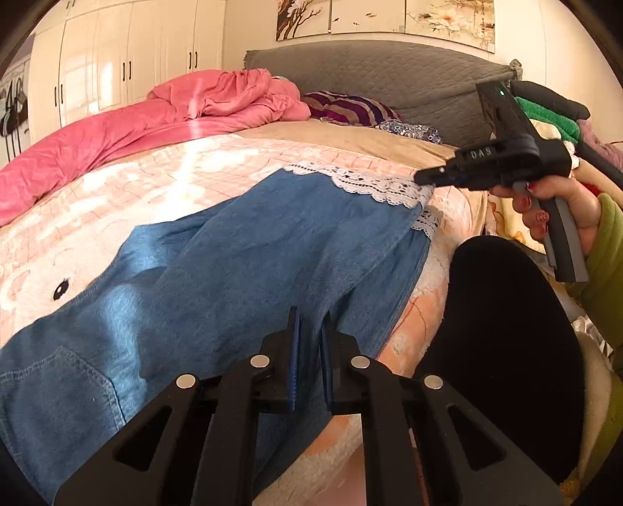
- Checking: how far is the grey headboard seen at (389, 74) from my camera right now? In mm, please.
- 1014mm
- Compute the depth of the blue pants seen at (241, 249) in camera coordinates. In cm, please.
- 17.9cm
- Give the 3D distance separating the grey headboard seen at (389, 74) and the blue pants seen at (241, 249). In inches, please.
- 56.1in
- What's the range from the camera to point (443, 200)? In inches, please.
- 13.1in
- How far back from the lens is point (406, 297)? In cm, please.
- 18.0cm
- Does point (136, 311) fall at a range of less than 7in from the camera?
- yes
